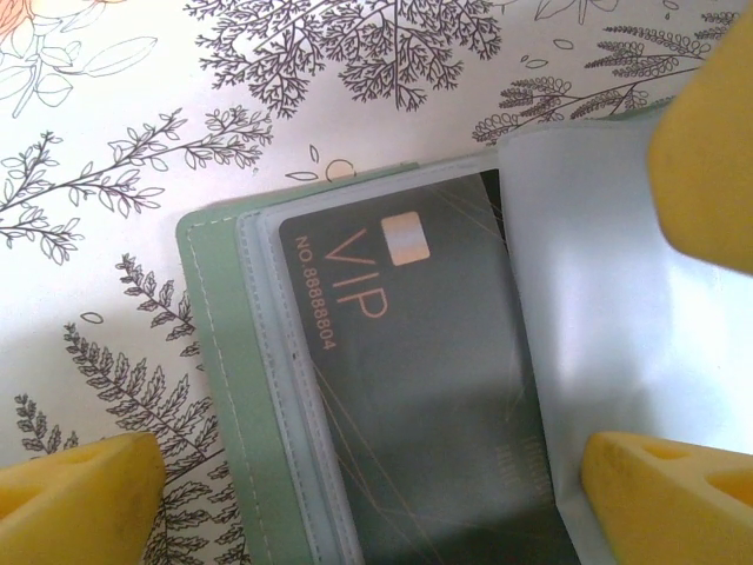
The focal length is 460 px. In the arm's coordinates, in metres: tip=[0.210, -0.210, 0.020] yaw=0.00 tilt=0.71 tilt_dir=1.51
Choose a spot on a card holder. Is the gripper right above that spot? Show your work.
Card holder: at (218, 390)
Going straight down, the gripper lands at: (389, 451)
Gap right in the picture ≈ -0.036 m
Gap up in the picture ≈ 0.012 m
Picture right, in the arm's axes = (cos(yaw), sin(yaw)) = (cos(0.00), sin(0.00)) = (1.000, 0.000)
Picture up, in the arm's axes = (-sin(yaw), cos(yaw)) = (0.000, 1.000)
Move = gap right · picture right + gap up · picture up = -0.036 · (1.000, 0.000) + 0.012 · (0.000, 1.000) = (-0.036, 0.012) m
Goal = tip + move = (0.210, -0.210) + (-0.036, 0.012) = (0.174, -0.198) m
Distance to move = √((-0.036)² + 0.012²) = 0.038 m
Lined up (within 0.02 m)? 0.038 ≥ 0.02, so no
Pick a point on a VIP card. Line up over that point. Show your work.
VIP card: at (411, 390)
Going straight down, the gripper lands at: (389, 451)
Gap right in the picture ≈ 0.004 m
Gap up in the picture ≈ 0.012 m
Picture right, in the arm's axes = (cos(yaw), sin(yaw)) = (cos(0.00), sin(0.00)) = (1.000, 0.000)
Picture up, in the arm's axes = (-sin(yaw), cos(yaw)) = (0.000, 1.000)
Move = gap right · picture right + gap up · picture up = 0.004 · (1.000, 0.000) + 0.012 · (0.000, 1.000) = (0.004, 0.012) m
Goal = tip + move = (0.210, -0.210) + (0.004, 0.012) = (0.214, -0.198) m
Distance to move = √(0.004² + 0.012²) = 0.013 m
Lined up before moving (within 0.02 m)? 0.013 < 0.02, so yes
